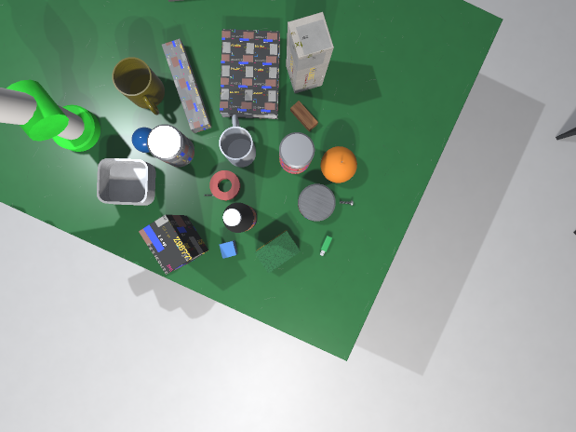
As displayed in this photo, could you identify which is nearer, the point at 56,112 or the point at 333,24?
the point at 56,112

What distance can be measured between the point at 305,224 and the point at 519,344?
1193 millimetres

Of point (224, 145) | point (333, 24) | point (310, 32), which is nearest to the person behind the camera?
point (310, 32)

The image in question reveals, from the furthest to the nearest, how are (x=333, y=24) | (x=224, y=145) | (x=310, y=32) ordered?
(x=333, y=24), (x=224, y=145), (x=310, y=32)

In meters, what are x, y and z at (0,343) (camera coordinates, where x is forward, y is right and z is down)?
(1.458, -1.122, 0.496)

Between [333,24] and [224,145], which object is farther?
[333,24]

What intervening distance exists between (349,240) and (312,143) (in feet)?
0.83

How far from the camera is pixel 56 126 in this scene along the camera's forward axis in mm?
721

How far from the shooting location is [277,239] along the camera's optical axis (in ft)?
2.73

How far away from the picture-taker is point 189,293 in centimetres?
147.4

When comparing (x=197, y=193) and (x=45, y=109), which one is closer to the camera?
(x=45, y=109)

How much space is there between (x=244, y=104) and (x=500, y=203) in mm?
1177

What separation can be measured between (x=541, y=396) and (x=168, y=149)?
1.69 meters

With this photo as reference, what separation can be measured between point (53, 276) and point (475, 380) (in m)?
1.72

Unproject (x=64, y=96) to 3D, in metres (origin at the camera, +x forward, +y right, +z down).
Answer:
(0.866, -0.519, -0.278)

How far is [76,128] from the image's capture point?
0.81 meters

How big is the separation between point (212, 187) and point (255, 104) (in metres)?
0.21

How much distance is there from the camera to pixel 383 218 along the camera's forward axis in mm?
879

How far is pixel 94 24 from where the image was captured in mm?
869

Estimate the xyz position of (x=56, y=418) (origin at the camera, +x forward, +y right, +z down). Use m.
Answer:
(1.460, -0.905, 0.791)

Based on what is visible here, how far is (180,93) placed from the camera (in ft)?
2.74

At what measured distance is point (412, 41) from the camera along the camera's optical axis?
0.88 meters

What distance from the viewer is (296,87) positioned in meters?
0.84
